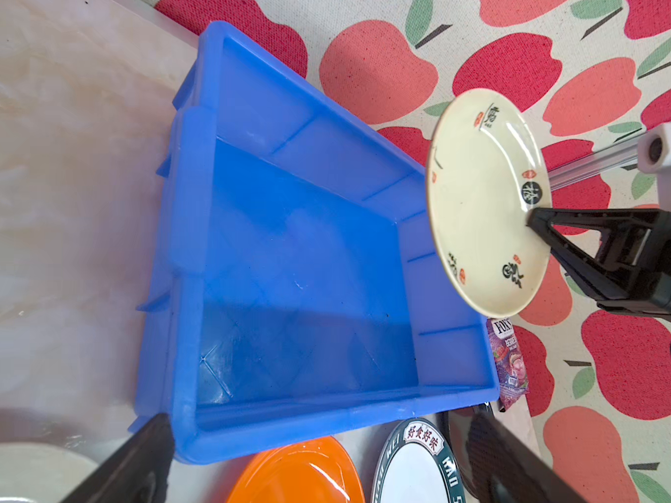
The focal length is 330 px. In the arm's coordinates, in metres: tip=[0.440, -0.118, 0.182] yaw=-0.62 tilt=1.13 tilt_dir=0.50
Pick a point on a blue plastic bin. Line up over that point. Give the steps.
Blue plastic bin: at (315, 331)
Spot straight below the gripper: (203, 428)
Error right in the picture ≈ 0.145 m
Error up in the picture ≈ 0.076 m
Picture right, in the arm's axes = (cos(yaw), sin(yaw)) = (cos(-0.62), sin(-0.62)) = (0.814, -0.581)
Picture up, in the arm's axes = (-sin(yaw), cos(yaw)) = (0.581, 0.814)
Move = error right * picture right + error up * picture up = 0.145 * (0.814, -0.581) + 0.076 * (0.581, 0.814) = (0.162, -0.022) m
New position = tip + move = (0.440, -0.118) + (0.162, -0.022) = (0.602, -0.140) m
Length of the move = sqrt(0.162^2 + (-0.022)^2) = 0.163 m
Lined up to begin with (within 0.02 m)? 0.163 >= 0.02, so no
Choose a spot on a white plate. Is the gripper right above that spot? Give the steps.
White plate: at (486, 173)
Spot straight below the gripper: (203, 428)
Error right in the picture ≈ 0.160 m
Error up in the picture ≈ 0.161 m
Picture right, in the arm's axes = (cos(yaw), sin(yaw)) = (cos(-0.62), sin(-0.62)) = (0.814, -0.581)
Picture up, in the arm's axes = (-sin(yaw), cos(yaw)) = (0.581, 0.814)
Move = error right * picture right + error up * picture up = 0.160 * (0.814, -0.581) + 0.161 * (0.581, 0.814) = (0.224, 0.038) m
New position = tip + move = (0.440, -0.118) + (0.224, 0.038) = (0.664, -0.080) m
Length of the move = sqrt(0.224^2 + 0.038^2) = 0.227 m
Lined up (within 0.02 m)? 0.227 >= 0.02, so no
